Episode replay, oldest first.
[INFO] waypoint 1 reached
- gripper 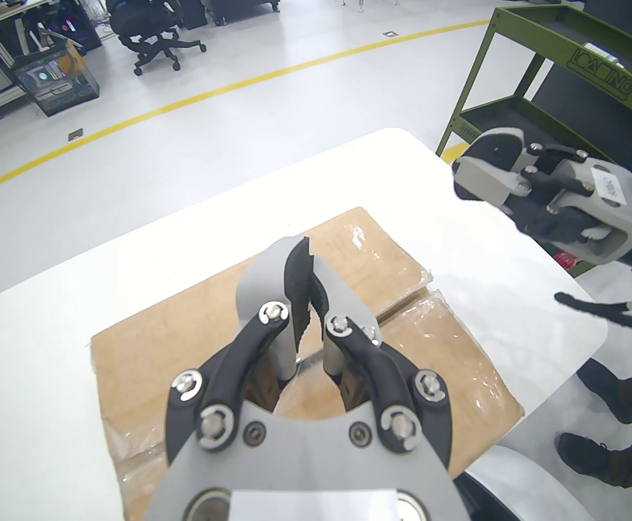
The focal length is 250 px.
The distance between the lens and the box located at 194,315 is 23.2 cm.
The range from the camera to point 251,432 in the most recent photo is 6.3 cm.
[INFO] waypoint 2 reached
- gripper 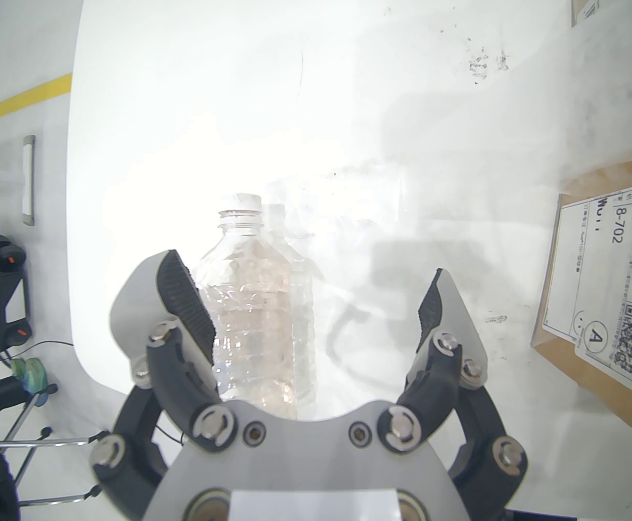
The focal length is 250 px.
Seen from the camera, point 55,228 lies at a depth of 116.1 cm.
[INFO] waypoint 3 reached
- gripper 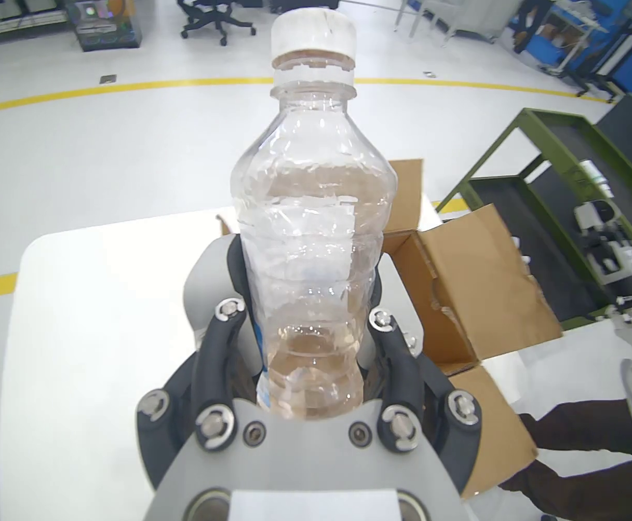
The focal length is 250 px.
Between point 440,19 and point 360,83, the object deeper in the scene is point 440,19.
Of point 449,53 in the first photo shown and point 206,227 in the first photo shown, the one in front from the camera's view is point 206,227 in the first photo shown.
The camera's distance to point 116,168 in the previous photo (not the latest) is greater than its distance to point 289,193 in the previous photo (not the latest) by 4.3 cm.
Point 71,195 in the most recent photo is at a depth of 120.0 cm.
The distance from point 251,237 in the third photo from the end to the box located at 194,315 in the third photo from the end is 25.6 cm.
